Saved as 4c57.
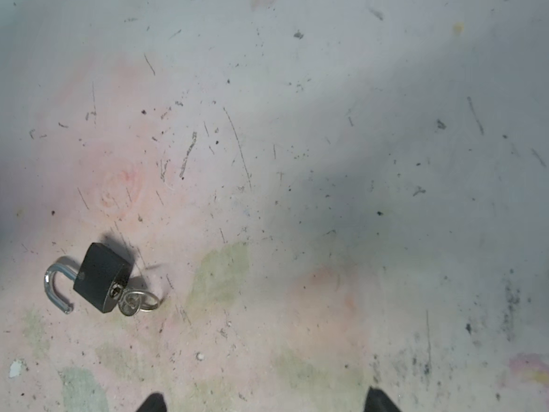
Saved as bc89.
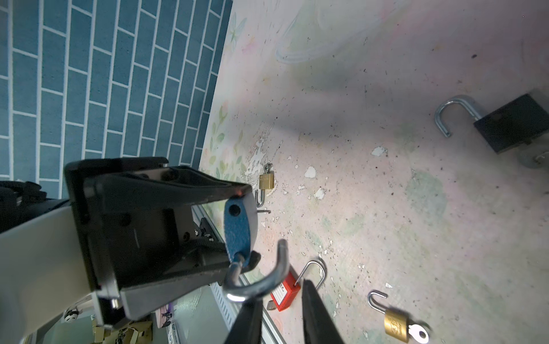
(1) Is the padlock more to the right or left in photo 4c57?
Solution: Left
